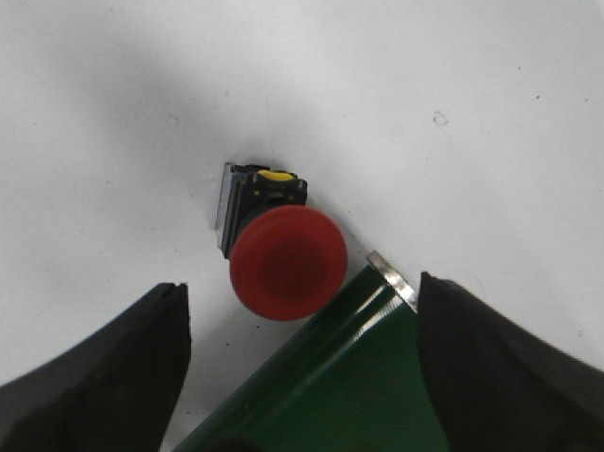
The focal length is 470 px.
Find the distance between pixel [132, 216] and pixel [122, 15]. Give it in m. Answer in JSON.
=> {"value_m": 0.081}
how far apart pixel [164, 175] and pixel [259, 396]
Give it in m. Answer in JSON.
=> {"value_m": 0.099}
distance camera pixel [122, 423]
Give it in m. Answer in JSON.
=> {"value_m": 0.084}
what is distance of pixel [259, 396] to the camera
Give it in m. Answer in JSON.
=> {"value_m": 0.173}
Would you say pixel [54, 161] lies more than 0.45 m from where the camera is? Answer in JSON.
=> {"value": false}
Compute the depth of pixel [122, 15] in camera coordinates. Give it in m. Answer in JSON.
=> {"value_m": 0.178}
